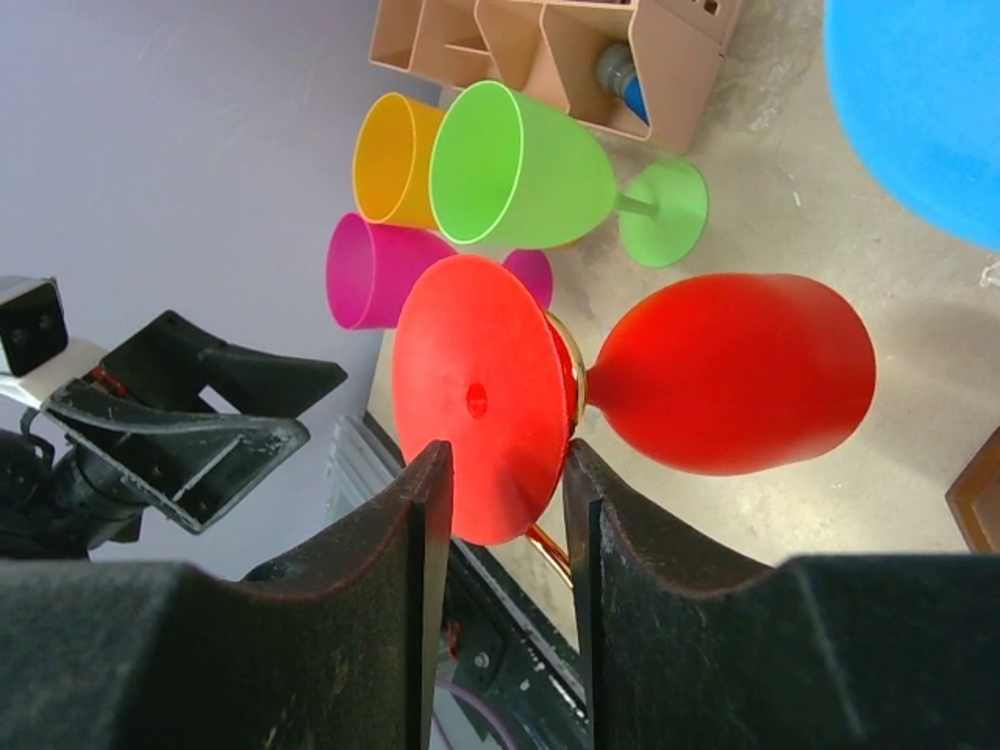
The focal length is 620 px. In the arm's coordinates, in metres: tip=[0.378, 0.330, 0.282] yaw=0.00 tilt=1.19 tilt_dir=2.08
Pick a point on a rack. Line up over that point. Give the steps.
Rack: at (564, 46)
Going straight down, the gripper lands at: (506, 448)
Offset right in the image ~ -0.167 m, after correcting for the viewing angle (in raw pixels, the point is right of the landing spot)
Offset up in the image ~ 0.255 m
Image right, in the arm's axes = (cos(yaw), sin(yaw)) = (cos(0.00), sin(0.00)) = (1.000, 0.000)
Image up, in the arm's axes = (-sin(yaw), cos(yaw)) = (0.000, 1.000)
Move = offset right * image right + offset up * image up = -0.167 * (1.000, 0.000) + 0.255 * (0.000, 1.000) = (-0.167, 0.255) m
New position = tip + move = (0.378, 0.330) + (-0.167, 0.255) = (0.211, 0.585) m
Distance to move = sqrt((-0.167)**2 + 0.255**2) = 0.305 m
Already lined up (within 0.02 m)? 0.305 >= 0.02, so no
